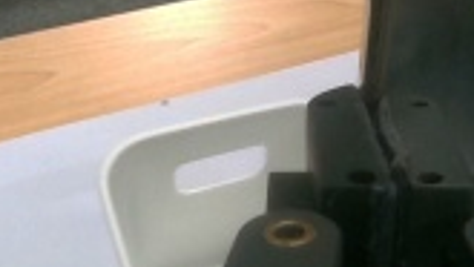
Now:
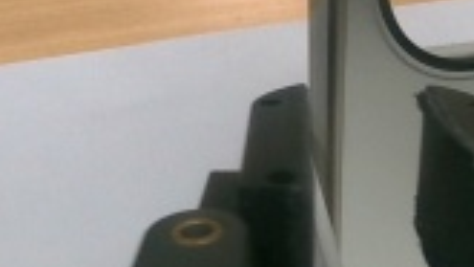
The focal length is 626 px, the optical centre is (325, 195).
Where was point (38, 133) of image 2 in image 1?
out of view
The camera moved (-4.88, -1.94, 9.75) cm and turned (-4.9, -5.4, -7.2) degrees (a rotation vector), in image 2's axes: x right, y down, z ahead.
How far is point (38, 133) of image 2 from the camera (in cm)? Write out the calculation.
In image 1: out of view, so can't triangulate
Estimated depth ≈ 22.2 cm
